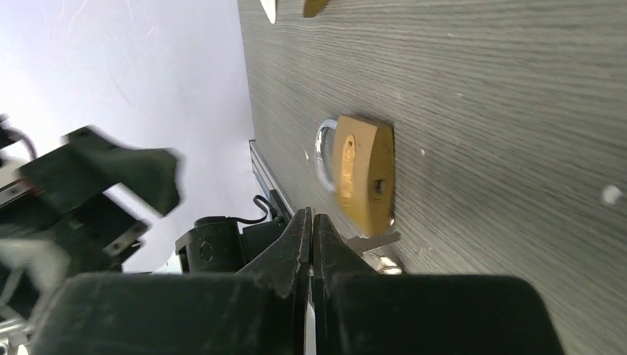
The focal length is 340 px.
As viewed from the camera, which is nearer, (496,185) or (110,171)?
(496,185)

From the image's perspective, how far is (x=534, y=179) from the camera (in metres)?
0.108

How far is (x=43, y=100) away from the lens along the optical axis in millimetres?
572

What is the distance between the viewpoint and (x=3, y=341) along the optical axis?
2.295ft

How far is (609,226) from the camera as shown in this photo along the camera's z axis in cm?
8.9

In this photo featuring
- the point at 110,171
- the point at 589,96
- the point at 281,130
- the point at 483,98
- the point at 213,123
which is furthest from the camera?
the point at 213,123

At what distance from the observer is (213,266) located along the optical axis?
0.415 meters

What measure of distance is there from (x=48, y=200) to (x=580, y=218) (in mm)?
313

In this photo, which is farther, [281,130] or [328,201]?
[281,130]

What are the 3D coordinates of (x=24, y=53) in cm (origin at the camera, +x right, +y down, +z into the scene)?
(-45.4, -19.5, 53.8)

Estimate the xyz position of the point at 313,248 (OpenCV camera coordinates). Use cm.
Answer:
(0.0, 2.1, 10.0)

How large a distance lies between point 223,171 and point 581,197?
0.696m

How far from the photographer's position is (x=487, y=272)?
13.6 cm

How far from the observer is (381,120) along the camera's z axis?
0.634ft

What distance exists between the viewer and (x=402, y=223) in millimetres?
194

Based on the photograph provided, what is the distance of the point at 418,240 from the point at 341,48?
0.132 meters

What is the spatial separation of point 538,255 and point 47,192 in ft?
1.007

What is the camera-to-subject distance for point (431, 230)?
0.167 metres

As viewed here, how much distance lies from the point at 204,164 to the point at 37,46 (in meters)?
0.327

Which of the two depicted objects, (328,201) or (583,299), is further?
(328,201)

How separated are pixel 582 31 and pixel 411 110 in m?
0.081

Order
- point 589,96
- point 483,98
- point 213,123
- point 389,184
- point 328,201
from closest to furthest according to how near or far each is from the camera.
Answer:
point 589,96 → point 483,98 → point 389,184 → point 328,201 → point 213,123

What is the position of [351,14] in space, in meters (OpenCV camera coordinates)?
(0.023, -0.097, 0.202)
